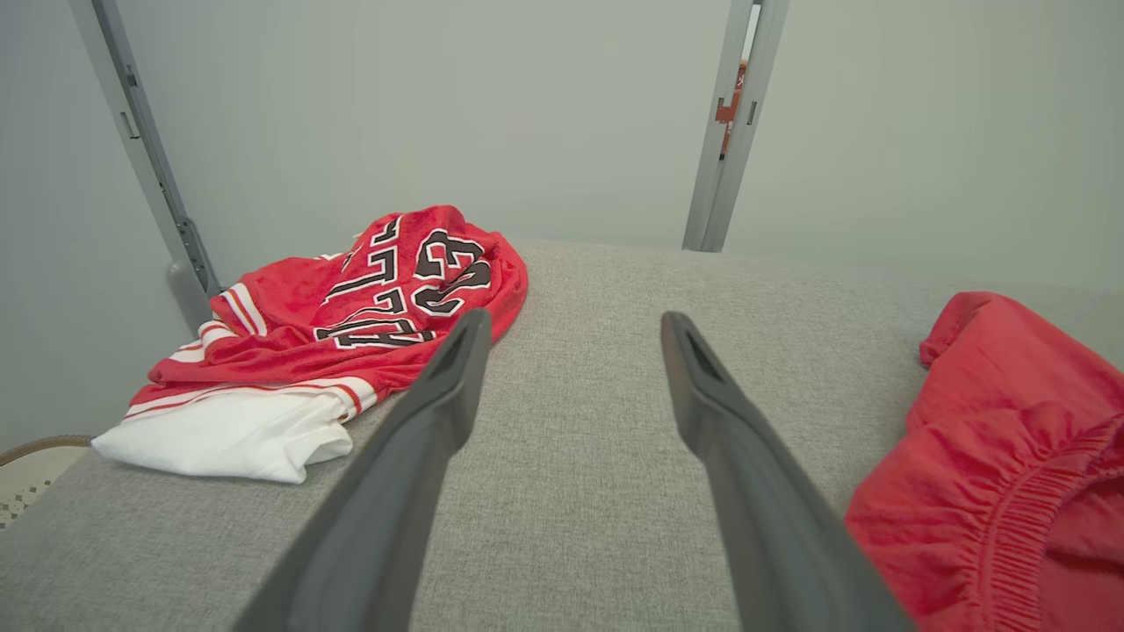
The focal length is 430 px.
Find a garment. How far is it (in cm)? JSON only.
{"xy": [326, 332], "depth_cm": 27.4}
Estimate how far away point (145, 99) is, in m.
0.697
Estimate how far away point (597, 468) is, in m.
0.225
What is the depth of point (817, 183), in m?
0.712
